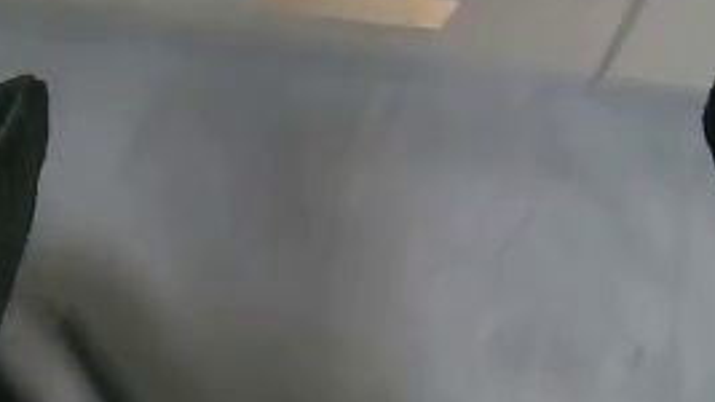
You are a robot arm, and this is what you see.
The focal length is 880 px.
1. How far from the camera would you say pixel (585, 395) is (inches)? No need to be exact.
30 inches.
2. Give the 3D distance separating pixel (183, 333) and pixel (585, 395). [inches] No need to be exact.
13 inches.
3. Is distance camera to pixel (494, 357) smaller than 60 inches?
Yes.
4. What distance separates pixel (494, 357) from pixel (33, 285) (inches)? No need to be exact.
16 inches.
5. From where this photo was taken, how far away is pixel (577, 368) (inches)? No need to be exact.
30 inches.
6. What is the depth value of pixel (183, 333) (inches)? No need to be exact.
29 inches.
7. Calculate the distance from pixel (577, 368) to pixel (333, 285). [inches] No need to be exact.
8 inches.
